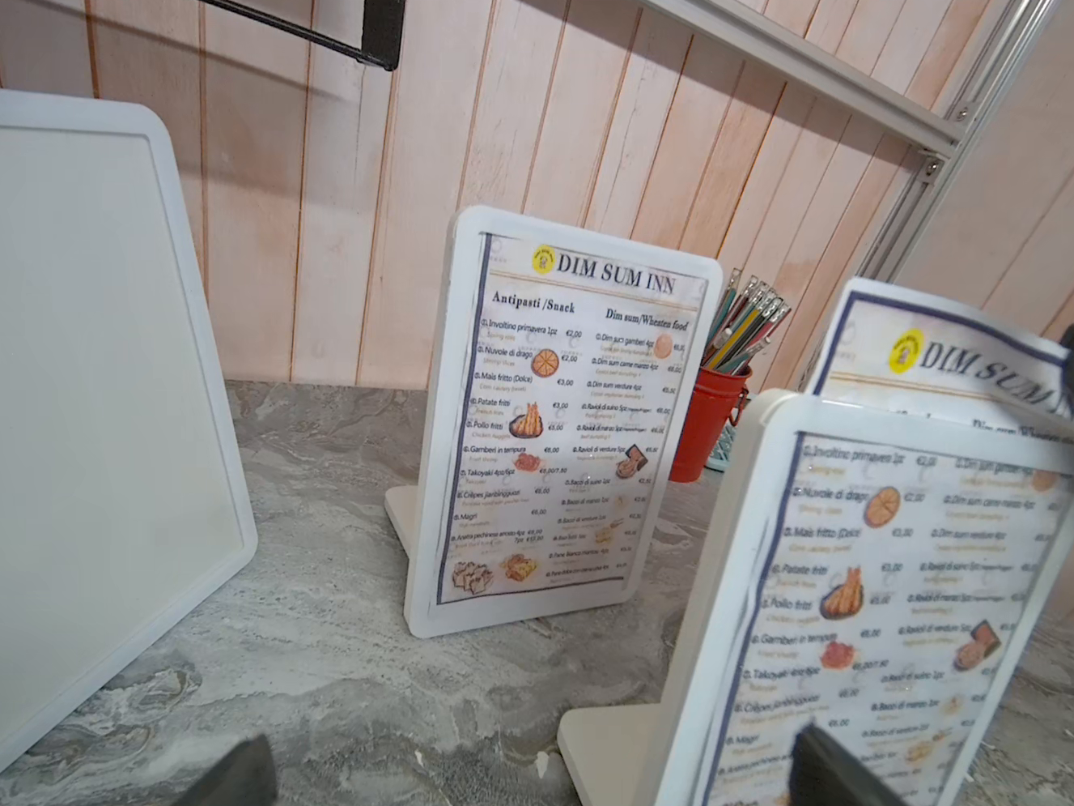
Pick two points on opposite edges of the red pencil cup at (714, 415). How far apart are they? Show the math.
Real size ~ 10.7 cm
Opposite edges: (696, 480), (726, 375)
Size in pixels = sqrt((726 - 696)**2 + (480 - 375)**2) = 109 px
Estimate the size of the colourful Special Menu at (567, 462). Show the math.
Real size ~ 18.5 cm
Opposite edges: (550, 589), (595, 256)
Size in pixels = sqrt((595 - 550)**2 + (589 - 256)**2) = 336 px
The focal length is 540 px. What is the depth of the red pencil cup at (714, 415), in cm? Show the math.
Distance from the camera = focal length * real size / size in pixels = 540 * 10.7 / 109 = 53.0 cm
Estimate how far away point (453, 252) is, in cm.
23.9
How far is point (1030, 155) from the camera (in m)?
0.648
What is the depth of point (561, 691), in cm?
31.0
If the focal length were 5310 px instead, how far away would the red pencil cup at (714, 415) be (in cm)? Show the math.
Distance from the camera = focal length * real size / size in pixels = 5310 * 10.7 / 109 = 521.3 cm
